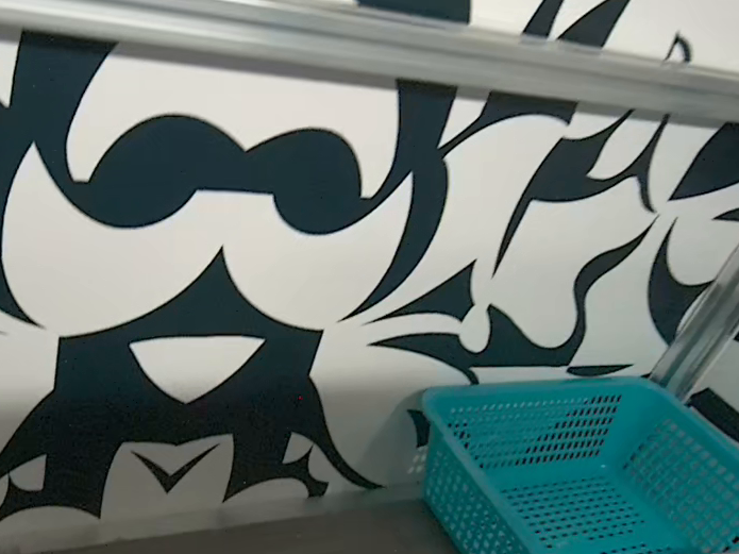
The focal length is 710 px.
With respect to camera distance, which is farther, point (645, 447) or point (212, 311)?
point (645, 447)

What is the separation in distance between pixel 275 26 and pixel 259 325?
23.3 centimetres

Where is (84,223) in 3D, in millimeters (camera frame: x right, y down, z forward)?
(-191, -35, 457)

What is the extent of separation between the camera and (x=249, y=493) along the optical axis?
2.255 ft

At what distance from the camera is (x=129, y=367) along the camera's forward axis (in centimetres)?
53.7

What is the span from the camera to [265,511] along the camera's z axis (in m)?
0.69

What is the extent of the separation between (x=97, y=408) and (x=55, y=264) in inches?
5.27

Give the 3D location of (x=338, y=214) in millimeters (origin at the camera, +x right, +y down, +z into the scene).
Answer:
(-29, -44, 577)

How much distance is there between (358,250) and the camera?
0.61 meters

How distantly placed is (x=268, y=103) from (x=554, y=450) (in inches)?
22.32

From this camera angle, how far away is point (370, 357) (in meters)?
0.68

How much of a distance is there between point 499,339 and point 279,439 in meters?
0.24

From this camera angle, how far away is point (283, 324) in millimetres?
604

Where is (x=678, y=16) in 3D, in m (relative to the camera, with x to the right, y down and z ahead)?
(0.224, -0.182, 0.657)

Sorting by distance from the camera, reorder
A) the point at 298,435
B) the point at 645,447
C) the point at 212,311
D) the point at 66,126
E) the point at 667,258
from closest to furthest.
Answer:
the point at 66,126
the point at 212,311
the point at 298,435
the point at 667,258
the point at 645,447

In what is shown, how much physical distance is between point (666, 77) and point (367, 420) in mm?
362

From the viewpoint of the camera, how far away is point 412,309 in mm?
679

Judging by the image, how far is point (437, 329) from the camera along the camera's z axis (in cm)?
71.2

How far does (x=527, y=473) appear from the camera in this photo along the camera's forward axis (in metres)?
0.87

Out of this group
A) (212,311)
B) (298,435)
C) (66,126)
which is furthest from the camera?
(298,435)

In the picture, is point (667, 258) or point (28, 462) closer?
point (28, 462)

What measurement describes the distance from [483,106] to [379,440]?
322 millimetres

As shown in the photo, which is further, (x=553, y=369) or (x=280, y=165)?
(x=553, y=369)
